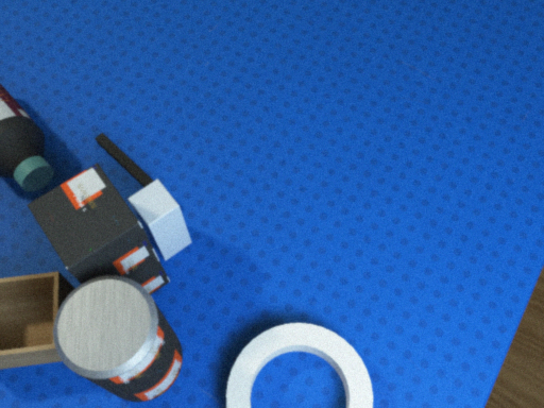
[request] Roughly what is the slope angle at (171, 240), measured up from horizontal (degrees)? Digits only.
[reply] 90
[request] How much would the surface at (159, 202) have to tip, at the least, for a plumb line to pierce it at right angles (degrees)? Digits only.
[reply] 0
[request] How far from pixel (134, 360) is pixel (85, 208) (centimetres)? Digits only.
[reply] 10.7
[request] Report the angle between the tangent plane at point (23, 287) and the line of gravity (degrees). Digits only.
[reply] 0
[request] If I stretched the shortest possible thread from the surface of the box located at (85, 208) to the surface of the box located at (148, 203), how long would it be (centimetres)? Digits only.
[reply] 0.6
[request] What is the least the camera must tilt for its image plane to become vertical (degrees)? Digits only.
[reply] 65
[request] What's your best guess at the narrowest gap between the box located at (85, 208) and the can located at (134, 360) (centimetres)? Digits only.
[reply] 0.9
